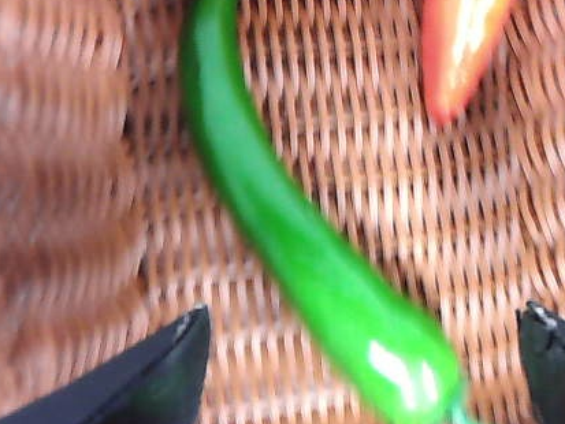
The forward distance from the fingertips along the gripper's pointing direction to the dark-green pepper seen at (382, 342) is 3.6 centimetres.
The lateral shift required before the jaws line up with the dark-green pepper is 0.4 centimetres right.
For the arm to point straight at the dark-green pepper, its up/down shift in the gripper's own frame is 2.8 centimetres down.
